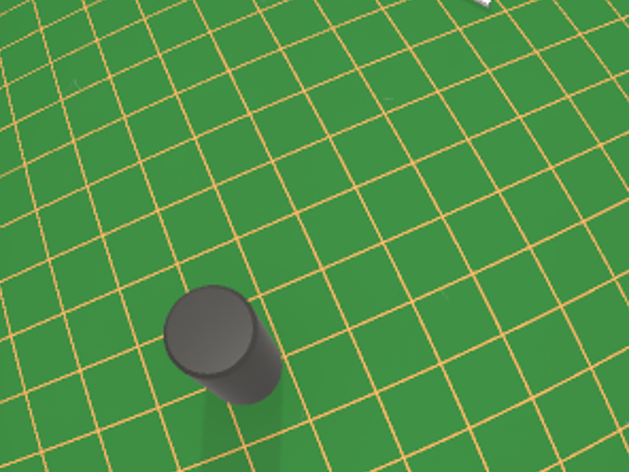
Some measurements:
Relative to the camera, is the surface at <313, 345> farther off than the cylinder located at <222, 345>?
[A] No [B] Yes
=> B
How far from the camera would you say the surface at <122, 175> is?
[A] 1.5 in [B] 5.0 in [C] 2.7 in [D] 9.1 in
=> D
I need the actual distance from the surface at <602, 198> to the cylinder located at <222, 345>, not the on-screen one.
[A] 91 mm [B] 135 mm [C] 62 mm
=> B
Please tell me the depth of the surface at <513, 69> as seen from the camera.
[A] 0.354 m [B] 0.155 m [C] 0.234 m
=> C
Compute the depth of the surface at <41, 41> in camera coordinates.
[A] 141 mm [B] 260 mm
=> B
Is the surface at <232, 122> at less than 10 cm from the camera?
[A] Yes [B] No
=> B
